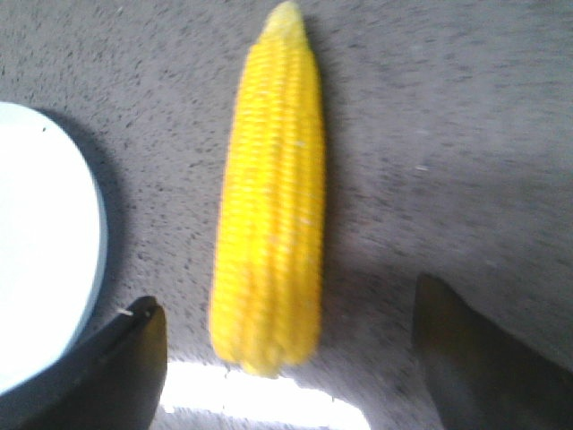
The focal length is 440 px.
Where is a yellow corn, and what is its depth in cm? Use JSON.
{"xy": [269, 192], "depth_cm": 19.0}
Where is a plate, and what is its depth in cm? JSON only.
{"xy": [40, 252], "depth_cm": 25.7}
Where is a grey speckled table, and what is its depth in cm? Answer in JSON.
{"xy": [448, 134], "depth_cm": 22.7}
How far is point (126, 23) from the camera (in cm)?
28.9
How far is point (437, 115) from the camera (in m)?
0.23
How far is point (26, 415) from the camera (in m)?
0.07
